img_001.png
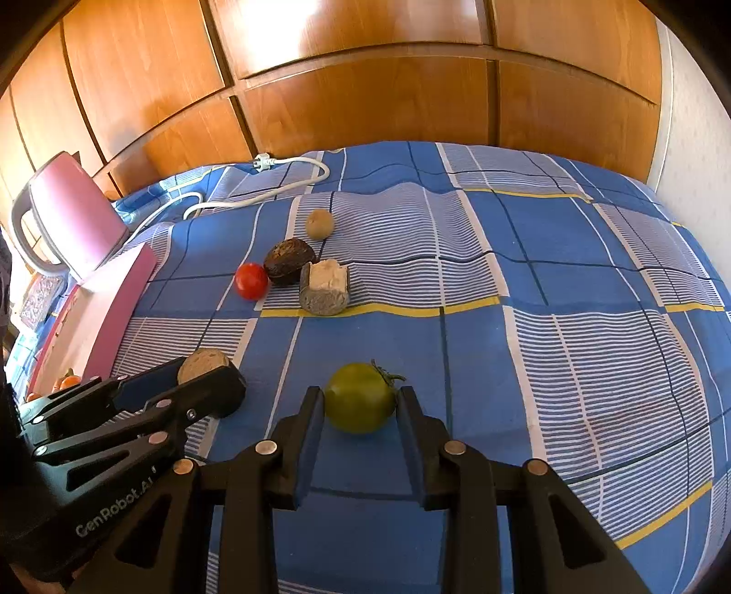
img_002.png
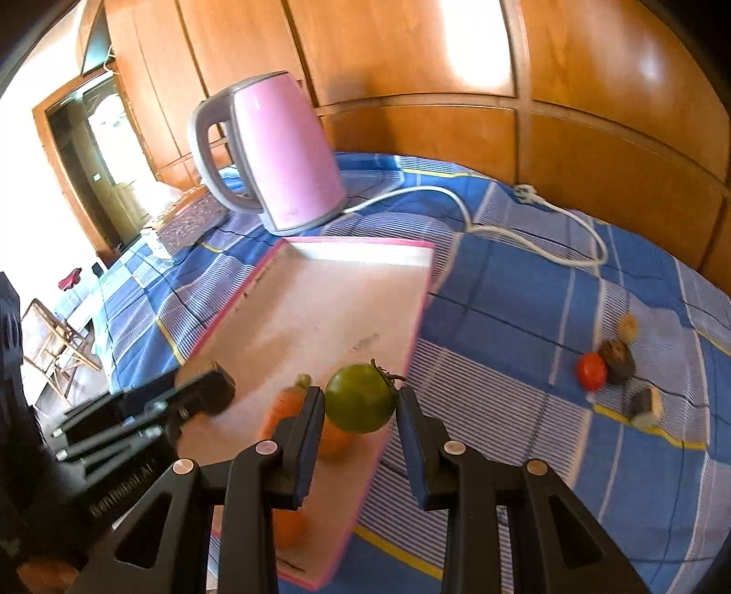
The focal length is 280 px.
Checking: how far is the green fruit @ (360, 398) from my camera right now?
0.114 m

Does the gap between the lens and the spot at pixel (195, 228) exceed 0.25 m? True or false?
true

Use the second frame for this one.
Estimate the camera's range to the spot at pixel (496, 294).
0.248 m

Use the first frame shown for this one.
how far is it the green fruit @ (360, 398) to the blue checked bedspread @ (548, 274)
0.164 m

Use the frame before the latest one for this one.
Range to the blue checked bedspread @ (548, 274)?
0.171 m

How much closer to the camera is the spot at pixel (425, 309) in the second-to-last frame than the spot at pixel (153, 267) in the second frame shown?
0.329 m

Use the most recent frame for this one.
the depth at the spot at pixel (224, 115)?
0.257 m

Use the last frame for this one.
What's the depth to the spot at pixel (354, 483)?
0.161 m

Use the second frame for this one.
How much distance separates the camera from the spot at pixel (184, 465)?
0.063 m

